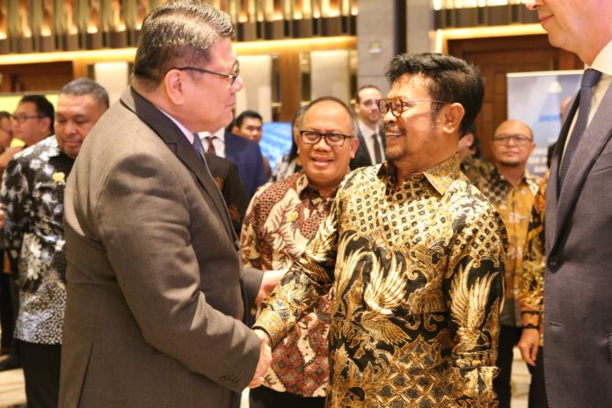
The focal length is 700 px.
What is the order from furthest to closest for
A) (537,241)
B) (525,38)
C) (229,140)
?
1. (525,38)
2. (229,140)
3. (537,241)

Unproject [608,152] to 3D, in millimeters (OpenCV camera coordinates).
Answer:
(698, -119, 1622)

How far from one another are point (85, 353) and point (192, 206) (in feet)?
1.44

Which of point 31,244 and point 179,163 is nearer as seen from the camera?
point 179,163

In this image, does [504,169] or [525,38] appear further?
[525,38]

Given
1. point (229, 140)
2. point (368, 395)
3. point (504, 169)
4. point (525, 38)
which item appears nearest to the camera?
point (368, 395)

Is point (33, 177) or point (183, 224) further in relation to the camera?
point (33, 177)

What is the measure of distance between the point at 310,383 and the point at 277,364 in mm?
146

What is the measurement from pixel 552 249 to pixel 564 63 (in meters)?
7.25

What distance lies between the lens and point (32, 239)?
3.16 metres

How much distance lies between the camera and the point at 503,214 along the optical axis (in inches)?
167

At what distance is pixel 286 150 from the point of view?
26.6 feet

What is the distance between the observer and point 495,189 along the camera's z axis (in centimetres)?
428

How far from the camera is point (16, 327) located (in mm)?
3232

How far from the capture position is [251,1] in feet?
28.8

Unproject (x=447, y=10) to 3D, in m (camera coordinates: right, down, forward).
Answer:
(1.63, -2.23, 8.09)

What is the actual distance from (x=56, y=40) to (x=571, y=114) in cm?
879

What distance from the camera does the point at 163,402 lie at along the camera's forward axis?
5.59ft

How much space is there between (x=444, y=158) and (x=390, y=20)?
6214 millimetres

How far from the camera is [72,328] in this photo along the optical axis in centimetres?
176

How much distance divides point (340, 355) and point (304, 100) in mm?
7151

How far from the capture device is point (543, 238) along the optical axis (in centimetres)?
277

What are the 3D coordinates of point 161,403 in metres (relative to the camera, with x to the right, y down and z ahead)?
(-0.35, 0.48, 1.70)
